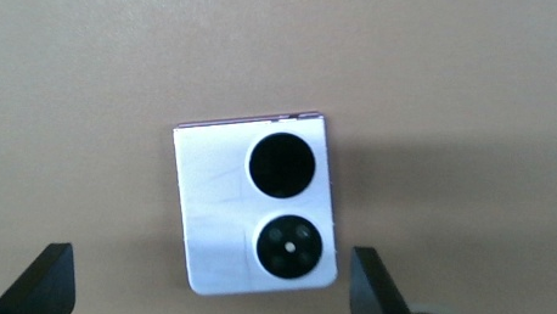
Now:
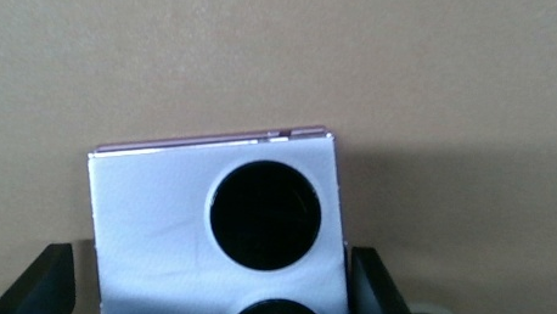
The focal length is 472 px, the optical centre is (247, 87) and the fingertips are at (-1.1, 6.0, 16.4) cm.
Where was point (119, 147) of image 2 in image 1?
[192, 124]
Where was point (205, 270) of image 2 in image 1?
[245, 198]
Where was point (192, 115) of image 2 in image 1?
[234, 103]
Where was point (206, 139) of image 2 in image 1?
[245, 119]
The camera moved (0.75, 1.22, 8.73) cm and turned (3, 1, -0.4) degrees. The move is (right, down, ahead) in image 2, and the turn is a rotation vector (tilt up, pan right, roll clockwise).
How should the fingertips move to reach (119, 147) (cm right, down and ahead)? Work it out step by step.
Same point in image 1: (192, 124)
Lens distortion: small
Corrected for the turn = (192, 124) rotated by (-3, -1, 0.4) degrees = (183, 149)
Disparity in x = 183 - 119 = 64 px
Pixels from centre = 183 - 247 = -64 px
Depth = (focal length * move right - pixels from centre * move ahead) / disparity = (472 * 0.75 - (-64) * 8.73) / 64 = (354 - (-558.72)) / 64 = 912.72 / 64 = 14.3 cm
Right of the camera = (x - centre x) * depth / focal length = (119 - 247) * 14.3 / 472 = -3.9 cm
Down from the camera = (y - centre y) * depth / focal length = (147 - 87) * 14.3 / 472 = 1.8 cm
Offset = (right, down, depth) - fingertips = (-3.9, 1.8, 14.3) - (-1.1, 6.0, 16.4) = (-2.8, -4.2, -2.1) cm
Between the fingers? no
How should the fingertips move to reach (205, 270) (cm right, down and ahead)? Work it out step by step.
Same point in image 1: (245, 198)
Lens distortion: small
Corrected for the turn = (245, 198) rotated by (-3, -1, 0.4) degrees = (236, 224)
Disparity in y = 224 - 270 = -46 px
Pixels from centre = 224 - 87 = 137 px
Depth = (focal length * move down - pixels from centre * move ahead) / disparity = (472 * 1.22 - 137 * 8.73) / (-46) = (575.84 - 1196.01) / (-46) = -620.17 / (-46) = 13.5 cm
Right of the camera = (x - centre x) * depth / focal length = (205 - 247) * 13.5 / 472 = -1.2 cm
Down from the camera = (y - centre y) * depth / focal length = (270 - 87) * 13.5 / 472 = 5.2 cm
Offset = (right, down, depth) - fingertips = (-1.2, 5.2, 13.5) - (-1.1, 6.0, 16.4) = (-0.1, -0.8, -2.9) cm
Between the fingers? maybe
